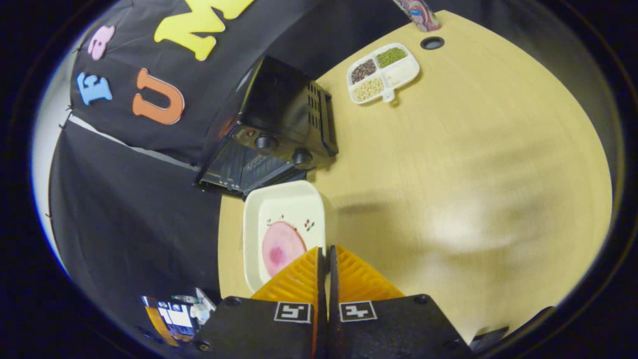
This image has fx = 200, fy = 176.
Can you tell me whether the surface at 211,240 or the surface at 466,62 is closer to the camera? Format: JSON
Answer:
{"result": "surface at 466,62"}
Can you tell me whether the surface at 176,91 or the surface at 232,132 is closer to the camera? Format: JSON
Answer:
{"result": "surface at 232,132"}
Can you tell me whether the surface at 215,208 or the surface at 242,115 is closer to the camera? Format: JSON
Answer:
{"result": "surface at 242,115"}
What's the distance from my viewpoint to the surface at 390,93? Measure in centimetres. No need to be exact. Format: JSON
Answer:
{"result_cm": 29}
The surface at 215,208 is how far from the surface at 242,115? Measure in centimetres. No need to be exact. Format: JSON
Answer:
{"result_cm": 111}
